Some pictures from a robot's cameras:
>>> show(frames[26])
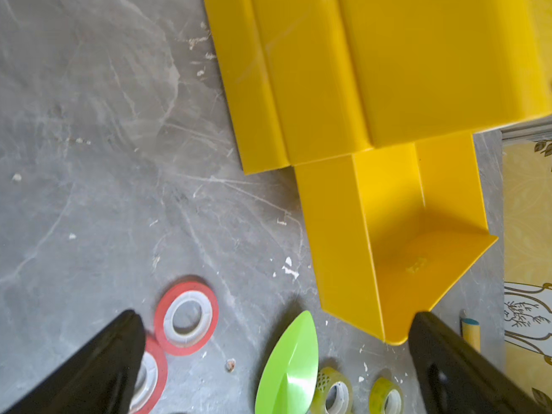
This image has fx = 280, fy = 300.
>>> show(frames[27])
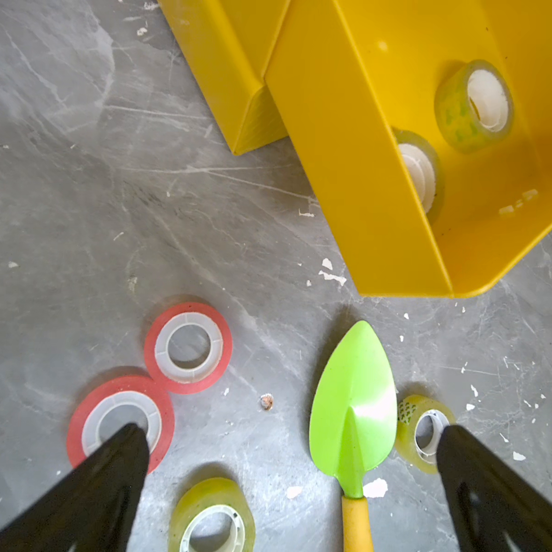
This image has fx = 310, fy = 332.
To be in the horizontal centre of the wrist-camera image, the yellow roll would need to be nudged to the left.
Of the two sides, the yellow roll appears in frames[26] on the right.
